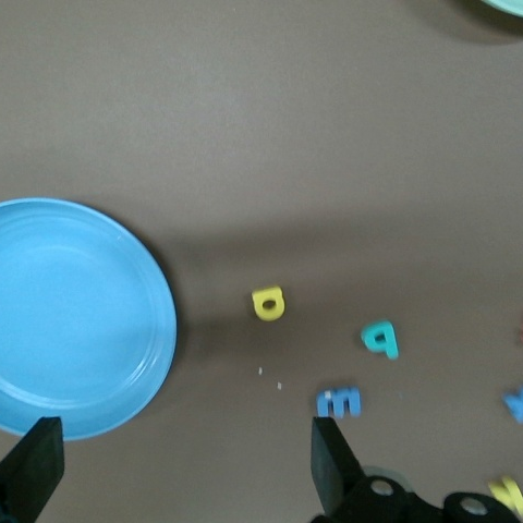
How far ahead of your fingertips is the blue plate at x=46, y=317, counting only the way the gripper faces? Round it.

approx. 0.18 meters

You're trying to reach the blue plate. Move left or right?

left

